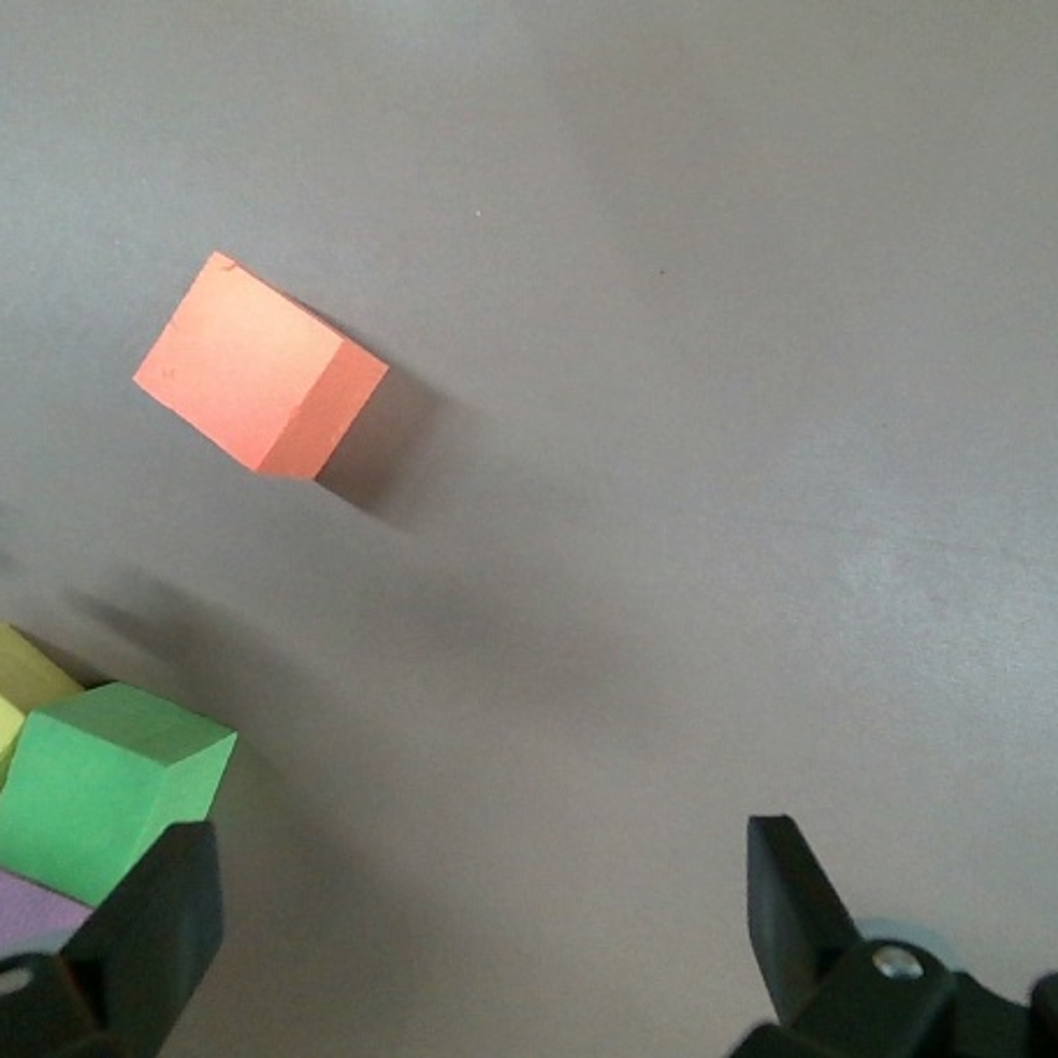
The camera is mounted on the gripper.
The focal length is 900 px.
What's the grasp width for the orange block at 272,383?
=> 7.8 cm
